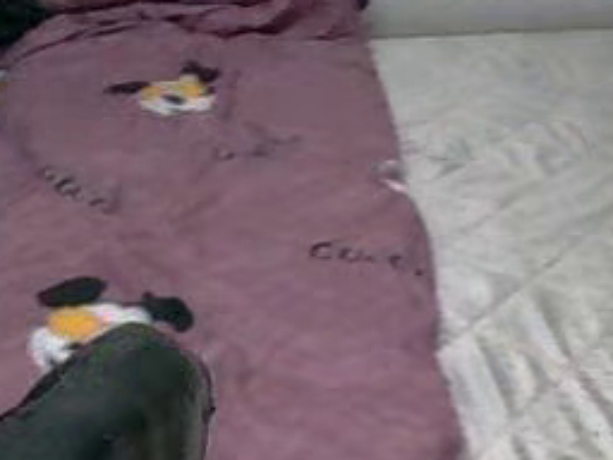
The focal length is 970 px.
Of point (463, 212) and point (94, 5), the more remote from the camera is point (94, 5).
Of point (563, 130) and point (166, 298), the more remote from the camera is point (563, 130).
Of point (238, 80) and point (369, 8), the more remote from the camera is point (369, 8).
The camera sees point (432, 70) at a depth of 4 feet.
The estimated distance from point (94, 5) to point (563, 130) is 2 feet.
